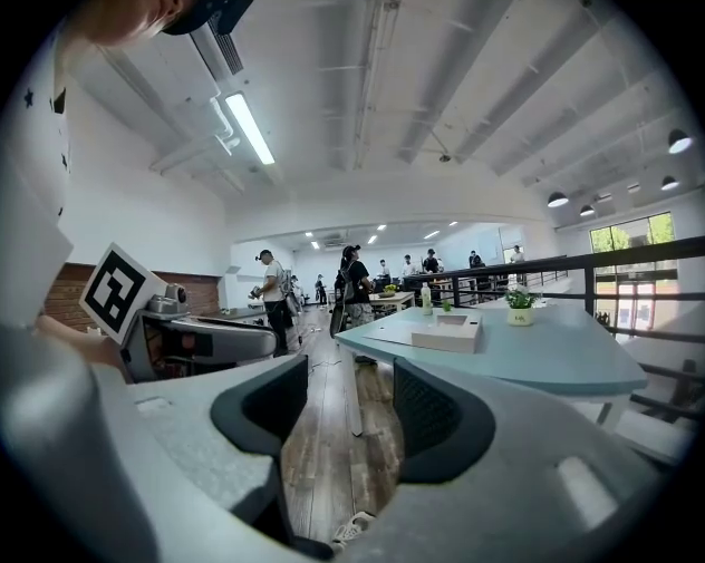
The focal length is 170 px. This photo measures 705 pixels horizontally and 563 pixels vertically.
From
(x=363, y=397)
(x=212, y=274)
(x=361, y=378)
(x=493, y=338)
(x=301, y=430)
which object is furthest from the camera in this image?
(x=212, y=274)

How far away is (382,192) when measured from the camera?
3324 mm

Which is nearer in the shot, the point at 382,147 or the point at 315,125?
the point at 315,125

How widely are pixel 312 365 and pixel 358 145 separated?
3554mm

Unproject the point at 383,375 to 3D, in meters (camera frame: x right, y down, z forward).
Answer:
(0.337, 1.028, 1.707)

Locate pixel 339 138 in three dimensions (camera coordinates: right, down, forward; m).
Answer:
(-0.217, -2.521, 2.436)

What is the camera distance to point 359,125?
203.5cm

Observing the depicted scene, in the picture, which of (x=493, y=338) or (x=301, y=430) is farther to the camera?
(x=301, y=430)

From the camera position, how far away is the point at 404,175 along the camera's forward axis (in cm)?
338.2

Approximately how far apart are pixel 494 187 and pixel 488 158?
850 mm

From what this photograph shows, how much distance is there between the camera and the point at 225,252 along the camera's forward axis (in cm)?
302.9

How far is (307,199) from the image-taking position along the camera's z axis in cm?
323.0

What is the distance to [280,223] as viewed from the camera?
317.5cm

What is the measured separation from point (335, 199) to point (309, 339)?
113.22 inches

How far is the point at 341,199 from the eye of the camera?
3.27 metres

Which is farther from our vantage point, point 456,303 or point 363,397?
point 456,303

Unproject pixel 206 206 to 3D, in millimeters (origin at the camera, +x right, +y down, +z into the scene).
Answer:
(-2873, -1469, 2533)

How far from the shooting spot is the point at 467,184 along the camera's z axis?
3.49m

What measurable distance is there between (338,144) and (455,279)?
299.3 centimetres

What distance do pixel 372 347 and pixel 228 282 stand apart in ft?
11.71

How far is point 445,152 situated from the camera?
7.432 ft

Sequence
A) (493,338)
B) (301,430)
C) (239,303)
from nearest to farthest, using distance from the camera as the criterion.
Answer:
1. (493,338)
2. (301,430)
3. (239,303)

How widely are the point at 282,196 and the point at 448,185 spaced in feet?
12.71
